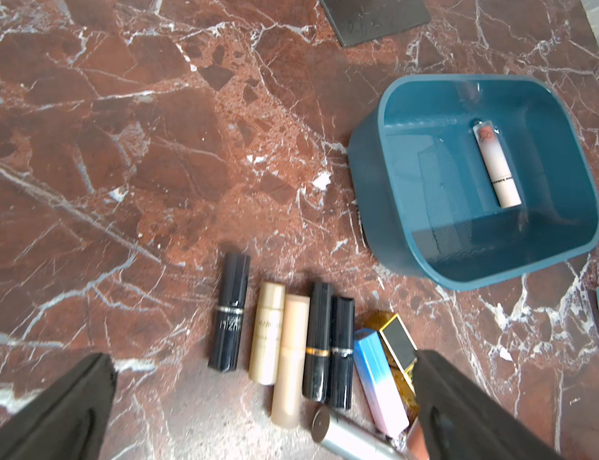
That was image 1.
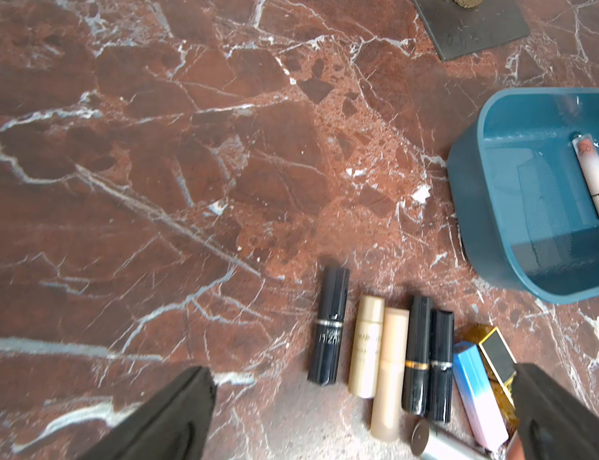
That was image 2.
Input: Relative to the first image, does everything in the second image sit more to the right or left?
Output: right
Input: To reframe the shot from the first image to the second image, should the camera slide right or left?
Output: left
